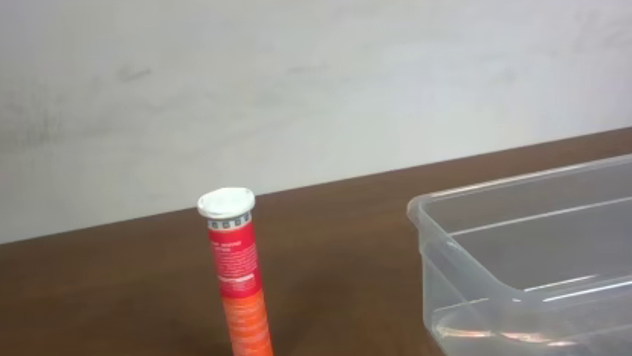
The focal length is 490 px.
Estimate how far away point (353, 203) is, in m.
0.581
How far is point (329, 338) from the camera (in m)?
0.380
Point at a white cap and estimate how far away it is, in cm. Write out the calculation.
Pixel: (228, 203)
Edges: (197, 203), (253, 203)
Apparent span = 253 − 197 = 56 px
Actual span ≈ 3.3 cm
Distance = focal length × actual span ÷ apparent span = 490 × 3.3 ÷ 56 = 28.9 cm
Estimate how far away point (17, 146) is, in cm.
57.6
